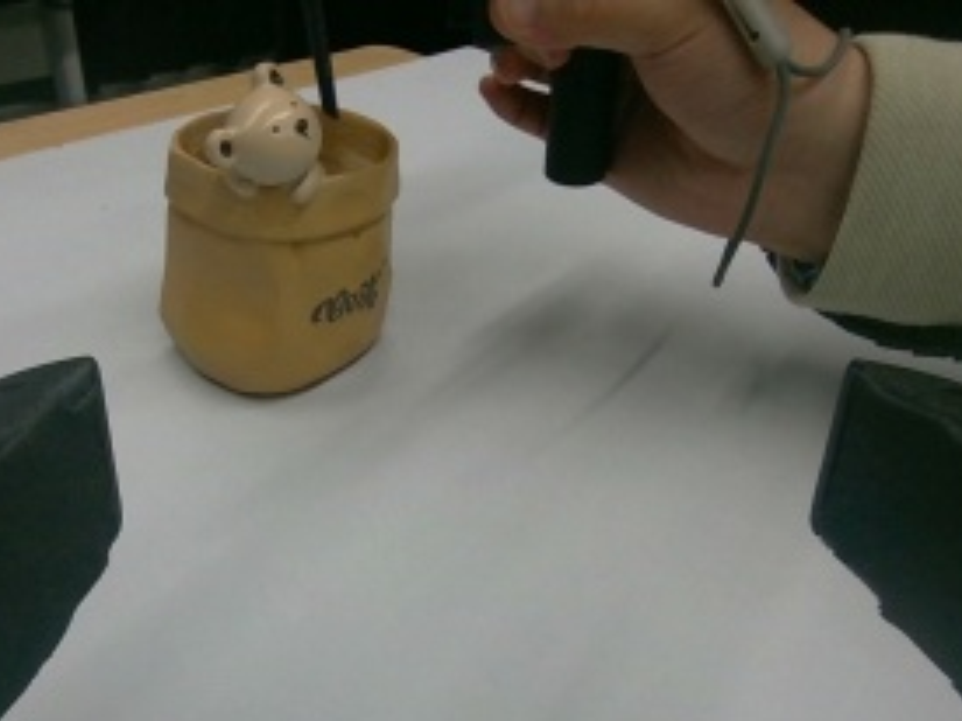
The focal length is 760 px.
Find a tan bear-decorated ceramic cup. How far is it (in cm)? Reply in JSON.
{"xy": [278, 246], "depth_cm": 23.5}
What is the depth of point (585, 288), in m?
0.362
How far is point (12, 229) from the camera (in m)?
0.343
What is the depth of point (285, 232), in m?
0.233
